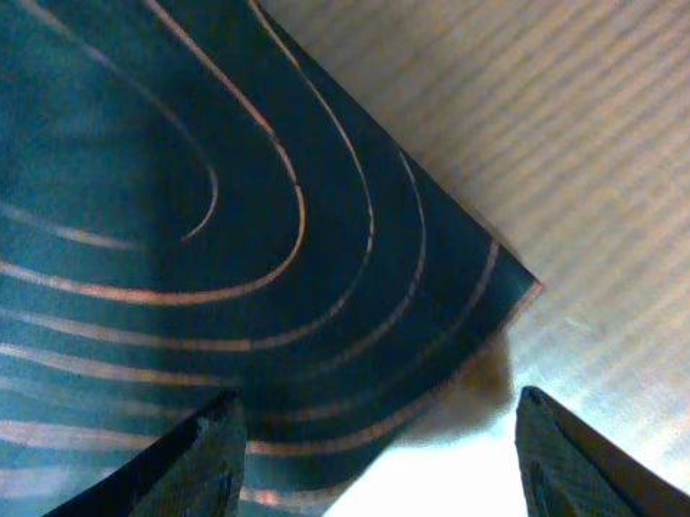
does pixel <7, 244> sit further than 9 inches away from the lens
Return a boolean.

False

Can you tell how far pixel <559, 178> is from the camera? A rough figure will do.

4 inches.

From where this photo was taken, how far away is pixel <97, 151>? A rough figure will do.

4 inches.

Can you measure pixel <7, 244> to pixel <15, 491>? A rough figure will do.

2 inches.

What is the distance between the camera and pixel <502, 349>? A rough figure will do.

4 inches.

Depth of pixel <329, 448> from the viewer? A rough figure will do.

4 inches.

